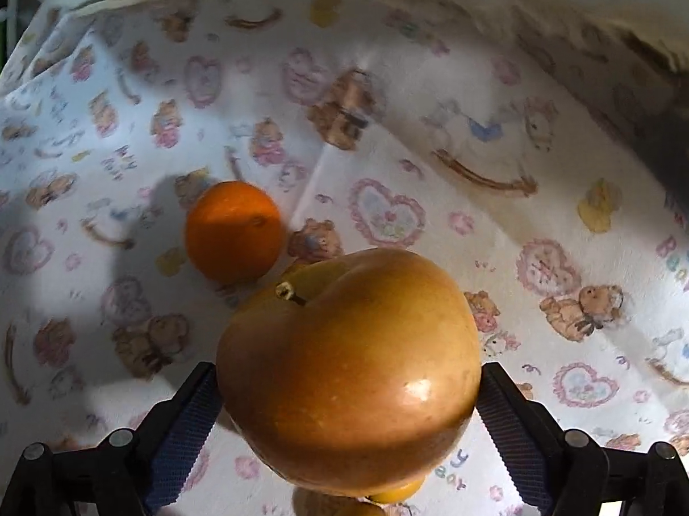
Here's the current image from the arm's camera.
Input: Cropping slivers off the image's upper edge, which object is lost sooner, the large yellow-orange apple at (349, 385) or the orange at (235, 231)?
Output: the orange
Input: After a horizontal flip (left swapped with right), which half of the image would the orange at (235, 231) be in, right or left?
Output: right
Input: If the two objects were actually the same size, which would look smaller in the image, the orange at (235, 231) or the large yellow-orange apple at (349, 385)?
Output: the orange
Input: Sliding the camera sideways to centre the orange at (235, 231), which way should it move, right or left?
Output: left
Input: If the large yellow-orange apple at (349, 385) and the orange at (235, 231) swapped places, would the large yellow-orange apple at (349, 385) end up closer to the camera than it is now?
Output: no
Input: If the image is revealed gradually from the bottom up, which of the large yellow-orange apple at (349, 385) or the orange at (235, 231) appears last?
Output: the orange
